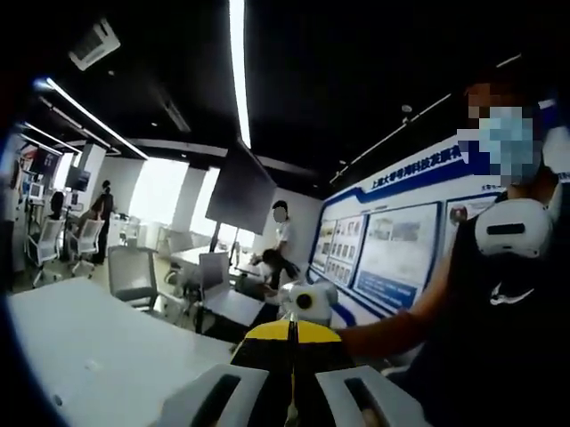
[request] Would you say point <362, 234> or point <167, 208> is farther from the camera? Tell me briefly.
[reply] It would be point <167, 208>.
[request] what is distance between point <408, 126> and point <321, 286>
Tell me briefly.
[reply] It comes to 2.20 m.
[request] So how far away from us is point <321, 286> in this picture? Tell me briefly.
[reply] 0.27 m from the camera.
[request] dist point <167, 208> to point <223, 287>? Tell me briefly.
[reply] Roughly 4.15 m in a straight line.
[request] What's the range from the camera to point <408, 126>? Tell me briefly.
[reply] About 1.58 m from the camera.
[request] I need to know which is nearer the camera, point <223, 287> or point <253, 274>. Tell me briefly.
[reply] Point <223, 287> is closer.
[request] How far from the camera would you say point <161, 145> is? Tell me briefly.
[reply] Maybe 3.16 m.
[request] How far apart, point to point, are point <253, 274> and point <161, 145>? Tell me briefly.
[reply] About 3.90 m apart.
